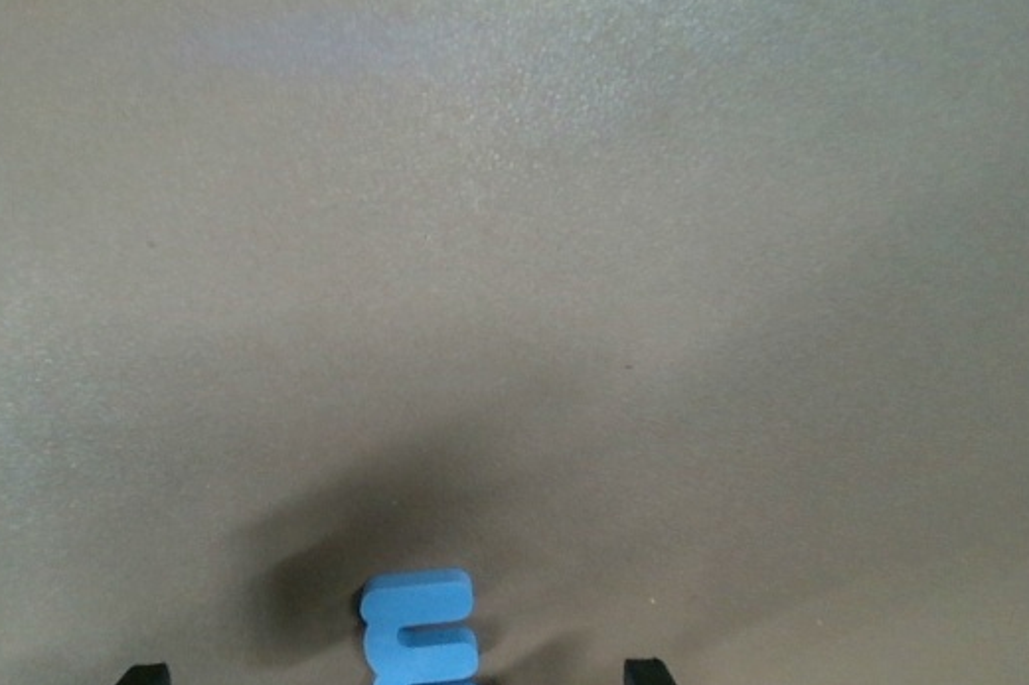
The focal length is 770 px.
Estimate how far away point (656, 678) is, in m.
0.137
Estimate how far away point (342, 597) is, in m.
0.169
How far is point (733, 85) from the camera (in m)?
0.151
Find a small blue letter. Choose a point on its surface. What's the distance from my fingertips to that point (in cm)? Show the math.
Where the fingertips would meet: pixel (400, 672), depth ≈ 16.4 cm
Small blue letter: pixel (421, 656), depth ≈ 16.3 cm
Ahead = object depth - fingertip depth = 16.3 - 16.4 = -0.1 cm
Right of the fingertips ≈ 0.5 cm
Down from the fingertips ≈ -0.4 cm
Distance = sqrt(ahead^2 + right^2 + down^2) = sqrt((-0.1)^2 + 0.5^2 + (-0.4)^2) = 0.6 cm
